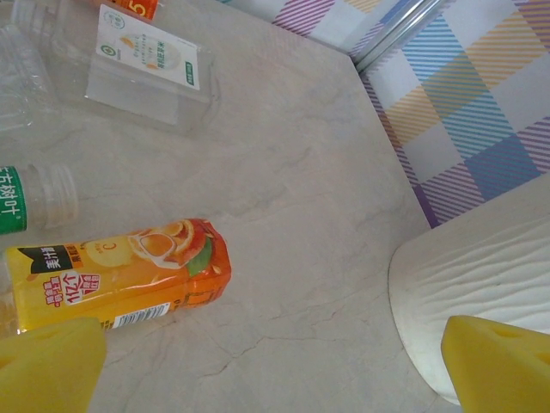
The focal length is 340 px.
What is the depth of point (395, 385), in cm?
36.3
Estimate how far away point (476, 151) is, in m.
0.59
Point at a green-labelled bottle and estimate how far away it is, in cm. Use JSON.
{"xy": [26, 198], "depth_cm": 19.0}
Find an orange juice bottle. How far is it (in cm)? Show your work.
Location: (120, 275)
Opposite edges: (114, 237), (128, 322)
Span in pixels = √((128 − 114)² + (322 − 237)²) = 86 px
Actual span ≈ 5.2 cm
Distance = focal length × actual span / span in pixels = 340 × 5.2 / 86 = 20.6 cm
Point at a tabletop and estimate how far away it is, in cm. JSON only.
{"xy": [326, 172], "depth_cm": 46.3}
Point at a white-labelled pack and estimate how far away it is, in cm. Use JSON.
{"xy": [146, 52], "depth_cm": 28.9}
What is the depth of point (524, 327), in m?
0.30
